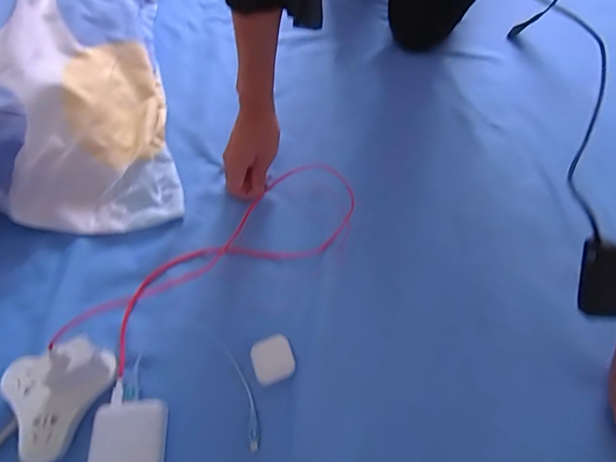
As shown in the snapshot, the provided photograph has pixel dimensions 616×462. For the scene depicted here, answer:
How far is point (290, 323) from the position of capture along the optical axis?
1.553 feet

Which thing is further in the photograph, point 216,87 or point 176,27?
point 176,27

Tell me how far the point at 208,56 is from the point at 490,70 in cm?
48.3

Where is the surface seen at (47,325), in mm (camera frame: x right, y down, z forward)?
(-306, 112, 504)

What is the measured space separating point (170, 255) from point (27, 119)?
232mm

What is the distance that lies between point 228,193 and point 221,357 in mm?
227

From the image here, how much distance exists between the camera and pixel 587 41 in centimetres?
61.0

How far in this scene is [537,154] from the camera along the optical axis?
1.917ft

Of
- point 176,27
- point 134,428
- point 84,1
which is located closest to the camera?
point 134,428

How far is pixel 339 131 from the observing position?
62.4 cm

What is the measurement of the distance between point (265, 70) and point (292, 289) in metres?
0.271

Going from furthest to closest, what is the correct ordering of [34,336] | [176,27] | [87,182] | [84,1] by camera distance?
[176,27], [84,1], [87,182], [34,336]

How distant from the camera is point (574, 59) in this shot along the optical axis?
62.2 centimetres

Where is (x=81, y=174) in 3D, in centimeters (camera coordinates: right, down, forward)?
(-29.6, -7.5, 55.9)

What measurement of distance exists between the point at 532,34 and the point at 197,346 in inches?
27.94

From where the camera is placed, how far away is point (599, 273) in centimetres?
35.5

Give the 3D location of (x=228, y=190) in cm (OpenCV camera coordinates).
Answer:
(-10.9, -5.6, 57.4)

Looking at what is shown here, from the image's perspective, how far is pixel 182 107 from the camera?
66.3cm

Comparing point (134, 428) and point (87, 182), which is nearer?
point (134, 428)

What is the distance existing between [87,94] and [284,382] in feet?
1.501

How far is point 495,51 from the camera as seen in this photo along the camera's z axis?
2.280 feet

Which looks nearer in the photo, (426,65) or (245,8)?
(245,8)

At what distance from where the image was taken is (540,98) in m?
0.639
